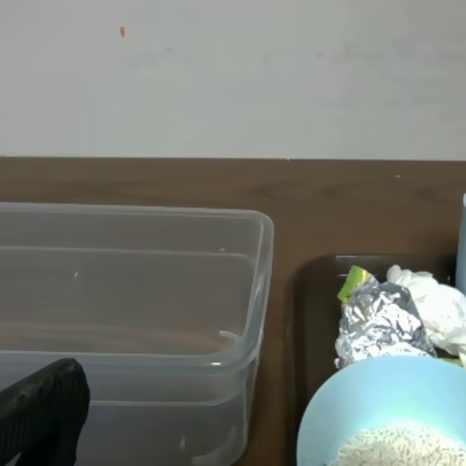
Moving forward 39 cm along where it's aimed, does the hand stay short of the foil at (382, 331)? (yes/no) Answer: no
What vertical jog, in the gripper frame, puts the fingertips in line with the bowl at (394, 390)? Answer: 12.1 cm down
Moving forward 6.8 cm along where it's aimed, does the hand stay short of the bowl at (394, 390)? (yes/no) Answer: yes
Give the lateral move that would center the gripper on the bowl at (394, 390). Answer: 5.7 cm right
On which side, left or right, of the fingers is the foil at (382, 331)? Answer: right
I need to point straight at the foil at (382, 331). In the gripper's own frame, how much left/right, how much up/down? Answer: 5.9 cm right; 12.2 cm down
